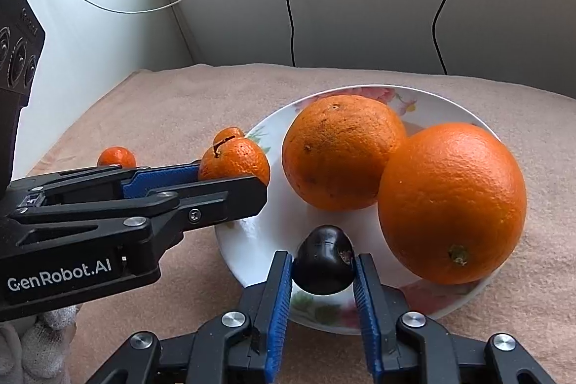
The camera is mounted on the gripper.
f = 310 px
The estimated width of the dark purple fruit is 0.9 inches.
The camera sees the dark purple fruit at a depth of 4.3 inches.
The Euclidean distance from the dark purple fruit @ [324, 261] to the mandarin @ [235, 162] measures 2.5 inches.
